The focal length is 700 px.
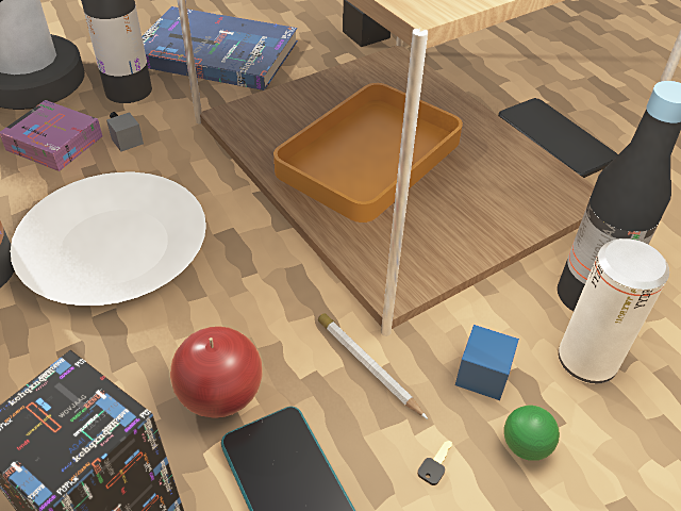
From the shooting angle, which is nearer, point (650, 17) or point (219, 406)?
point (219, 406)

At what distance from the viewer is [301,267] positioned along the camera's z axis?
2.302 ft

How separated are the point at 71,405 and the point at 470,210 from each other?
1.588 ft

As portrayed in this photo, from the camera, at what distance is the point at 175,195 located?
2.448 feet

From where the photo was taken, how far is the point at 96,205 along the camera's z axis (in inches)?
29.38

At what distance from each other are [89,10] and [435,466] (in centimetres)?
63.1

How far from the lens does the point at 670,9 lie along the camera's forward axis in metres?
1.103

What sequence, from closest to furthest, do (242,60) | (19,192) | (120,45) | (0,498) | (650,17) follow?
(0,498)
(19,192)
(120,45)
(242,60)
(650,17)

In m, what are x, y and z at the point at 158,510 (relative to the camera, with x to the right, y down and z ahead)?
(-0.113, 0.158, 0.434)

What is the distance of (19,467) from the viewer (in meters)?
0.352

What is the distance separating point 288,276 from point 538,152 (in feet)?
1.119

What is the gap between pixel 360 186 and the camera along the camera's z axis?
0.764 meters

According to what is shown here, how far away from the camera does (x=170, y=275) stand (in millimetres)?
663

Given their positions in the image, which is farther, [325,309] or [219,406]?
[325,309]

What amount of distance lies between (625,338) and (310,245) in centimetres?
31.5

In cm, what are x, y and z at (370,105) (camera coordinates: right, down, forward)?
(3.8, -18.7, 87.2)

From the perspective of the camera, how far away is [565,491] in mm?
545
